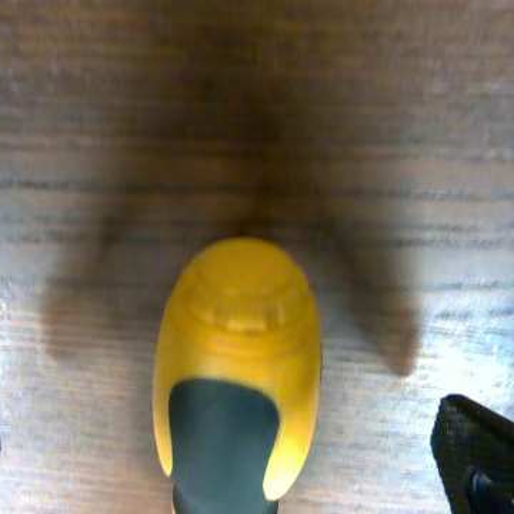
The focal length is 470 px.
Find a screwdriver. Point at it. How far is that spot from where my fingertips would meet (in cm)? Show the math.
Where the fingertips would meet: at (214, 422), depth ~ 9.5 cm
Screwdriver: at (237, 364), depth ~ 6.9 cm
Ahead = object depth - fingertip depth = 6.9 - 9.5 = -2.6 cm
Right of the fingertips ~ 0.4 cm
Down from the fingertips ~ -1.8 cm
Total distance = sqrt(ahead**2 + right**2 + down**2) = sqrt((-2.6)**2 + 0.4**2 + (-1.8)**2) = 3.2 cm
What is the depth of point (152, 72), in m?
0.080
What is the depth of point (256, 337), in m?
0.068
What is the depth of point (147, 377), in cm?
10.8
